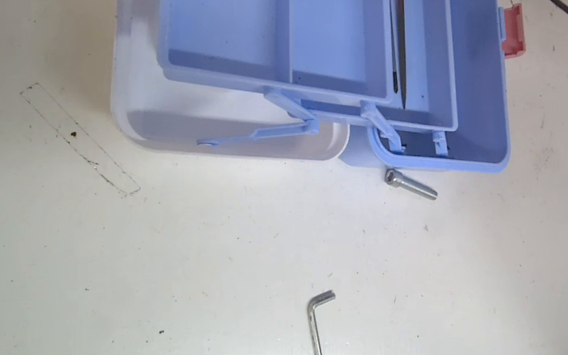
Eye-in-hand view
What's the straight distance from the pinkish-red latch at (x=513, y=29) over to pixel (x=216, y=308), in cm? Digits only. 35.4
The short steel bolt at (x=410, y=185) is how far from the camera, in cm? Digits only. 37.1
From where this photo was taken, how far away is pixel (x=433, y=16), in cm? Digits only. 30.1
At what distance from the camera does pixel (x=251, y=133) appear, in cm? Digits only. 32.2
I'm wondering how far the short steel bolt at (x=410, y=185) is from pixel (x=251, y=133). In cm, please. Digits only. 16.2
